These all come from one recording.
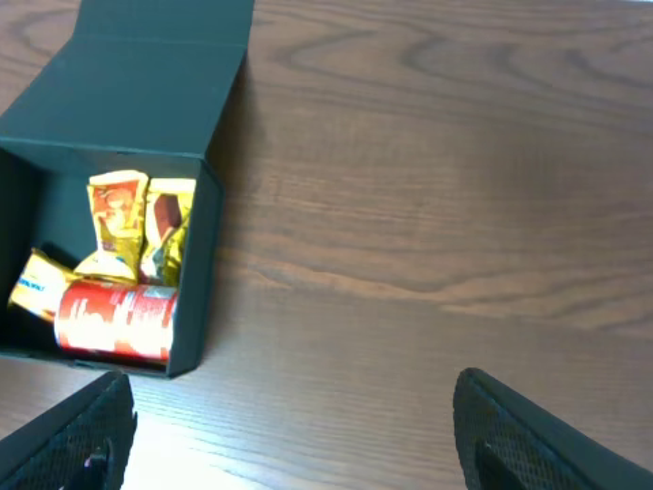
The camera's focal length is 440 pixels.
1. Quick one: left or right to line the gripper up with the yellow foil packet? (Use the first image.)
left
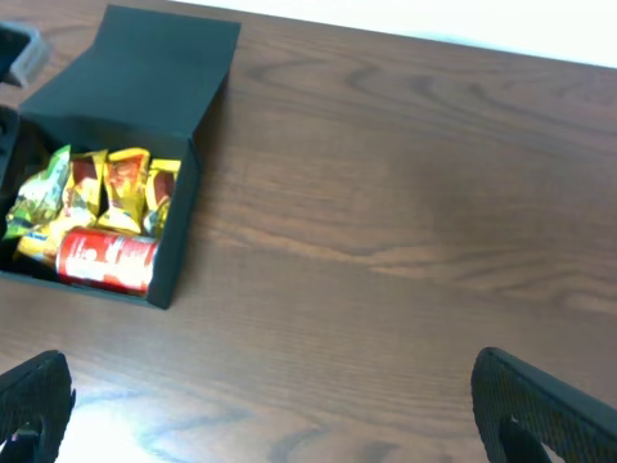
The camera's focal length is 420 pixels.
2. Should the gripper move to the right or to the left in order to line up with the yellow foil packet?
left
